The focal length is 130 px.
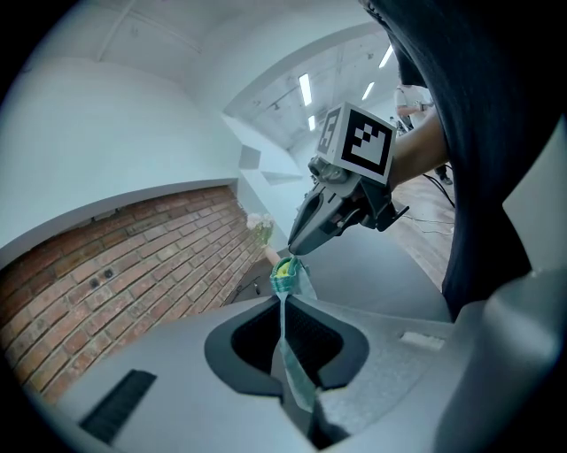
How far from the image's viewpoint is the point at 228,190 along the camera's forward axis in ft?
3.761

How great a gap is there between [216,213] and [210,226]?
0.436 feet

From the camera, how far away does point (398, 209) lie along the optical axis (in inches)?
6.06

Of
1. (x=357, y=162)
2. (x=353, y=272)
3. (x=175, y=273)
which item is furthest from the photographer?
(x=175, y=273)

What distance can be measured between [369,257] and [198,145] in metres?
1.250

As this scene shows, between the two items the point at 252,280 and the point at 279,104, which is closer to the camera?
the point at 252,280

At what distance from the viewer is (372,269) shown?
294 millimetres

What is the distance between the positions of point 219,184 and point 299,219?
1.003 meters

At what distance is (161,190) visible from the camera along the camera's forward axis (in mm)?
523

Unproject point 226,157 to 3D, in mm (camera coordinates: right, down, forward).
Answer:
(-500, -627, 1068)

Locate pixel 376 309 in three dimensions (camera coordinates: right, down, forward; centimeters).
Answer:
(18.1, 15.8, 20.2)

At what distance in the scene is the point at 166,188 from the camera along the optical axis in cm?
54.2

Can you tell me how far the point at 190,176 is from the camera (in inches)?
26.52

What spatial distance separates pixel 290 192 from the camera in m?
2.976

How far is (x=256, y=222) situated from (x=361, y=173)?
51.3 centimetres

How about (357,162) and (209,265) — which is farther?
(209,265)

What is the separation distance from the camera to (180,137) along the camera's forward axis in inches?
27.41

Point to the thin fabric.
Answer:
[285,277]
